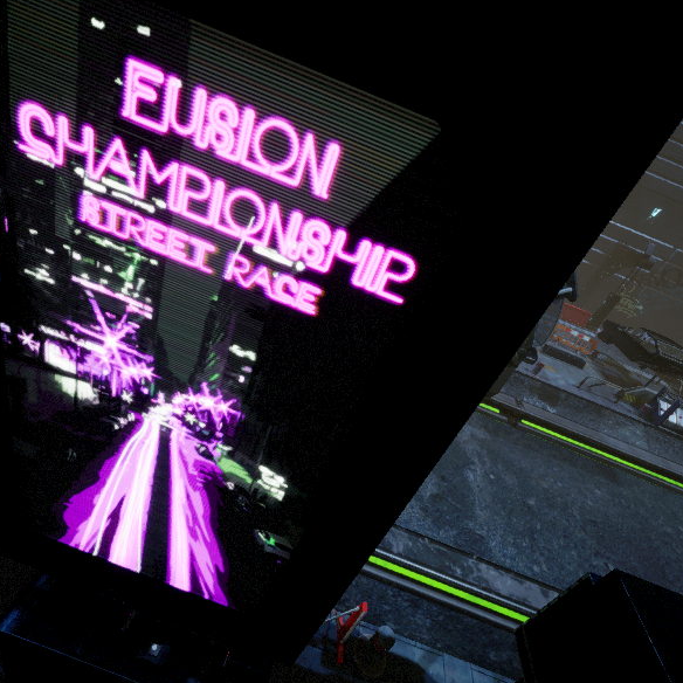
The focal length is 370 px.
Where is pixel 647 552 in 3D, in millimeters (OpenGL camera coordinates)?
(8083, -5566, -10214)

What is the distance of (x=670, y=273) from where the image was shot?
82.7 ft

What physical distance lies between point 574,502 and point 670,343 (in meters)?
10.3

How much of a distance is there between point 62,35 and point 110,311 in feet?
2.72

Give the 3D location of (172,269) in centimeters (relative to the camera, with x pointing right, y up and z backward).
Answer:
(-58, 25, -126)

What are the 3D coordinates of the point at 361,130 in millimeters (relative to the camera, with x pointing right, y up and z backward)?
(53, 563, -976)

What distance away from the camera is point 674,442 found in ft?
47.7

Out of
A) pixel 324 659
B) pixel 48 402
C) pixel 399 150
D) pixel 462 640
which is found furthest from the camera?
pixel 462 640

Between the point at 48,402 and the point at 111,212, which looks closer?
the point at 111,212

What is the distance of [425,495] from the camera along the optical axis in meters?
9.08

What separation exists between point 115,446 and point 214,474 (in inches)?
19.0

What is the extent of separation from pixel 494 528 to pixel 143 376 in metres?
9.66

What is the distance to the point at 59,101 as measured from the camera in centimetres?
105

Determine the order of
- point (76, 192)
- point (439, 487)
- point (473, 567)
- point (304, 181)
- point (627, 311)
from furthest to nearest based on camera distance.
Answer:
point (627, 311) > point (439, 487) > point (473, 567) > point (76, 192) > point (304, 181)

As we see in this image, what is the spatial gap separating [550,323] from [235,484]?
1914 cm

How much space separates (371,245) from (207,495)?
142cm

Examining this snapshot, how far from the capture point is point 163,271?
1268 mm

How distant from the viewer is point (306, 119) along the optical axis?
0.98m

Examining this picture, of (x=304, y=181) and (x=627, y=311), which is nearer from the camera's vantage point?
(x=304, y=181)

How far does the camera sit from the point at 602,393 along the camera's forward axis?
15.4m

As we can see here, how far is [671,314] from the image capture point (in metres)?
26.7

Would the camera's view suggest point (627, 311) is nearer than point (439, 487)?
No

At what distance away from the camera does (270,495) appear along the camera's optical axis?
1725 millimetres
